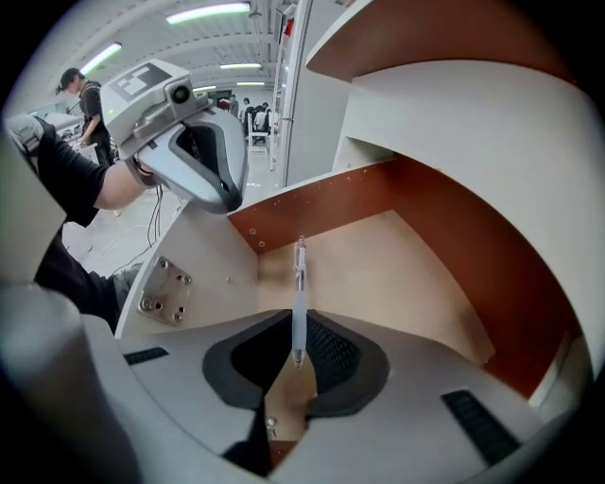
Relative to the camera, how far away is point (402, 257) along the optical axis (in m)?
0.18

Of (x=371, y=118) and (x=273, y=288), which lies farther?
(x=273, y=288)

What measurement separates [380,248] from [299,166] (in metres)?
0.91

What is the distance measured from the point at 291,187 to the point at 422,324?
0.24m

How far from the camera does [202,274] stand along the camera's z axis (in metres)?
0.13

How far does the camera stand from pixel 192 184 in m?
0.08

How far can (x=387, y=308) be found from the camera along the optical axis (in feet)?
0.49

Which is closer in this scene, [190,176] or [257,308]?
[190,176]

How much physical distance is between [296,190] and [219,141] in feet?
0.39

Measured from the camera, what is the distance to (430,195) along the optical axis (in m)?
0.14

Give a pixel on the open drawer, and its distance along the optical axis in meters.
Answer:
(406,273), 0.165 meters

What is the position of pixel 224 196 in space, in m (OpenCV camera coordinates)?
(-0.051, -0.030, 0.085)

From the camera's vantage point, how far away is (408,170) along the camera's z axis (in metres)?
0.17

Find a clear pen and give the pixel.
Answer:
(298, 280)

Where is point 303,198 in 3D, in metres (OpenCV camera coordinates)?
(0.003, -0.063, 0.207)

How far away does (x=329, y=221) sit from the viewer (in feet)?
0.81

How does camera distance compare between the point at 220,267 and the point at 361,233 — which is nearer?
the point at 220,267

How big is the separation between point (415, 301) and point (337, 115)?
3.433ft

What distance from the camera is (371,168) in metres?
0.19
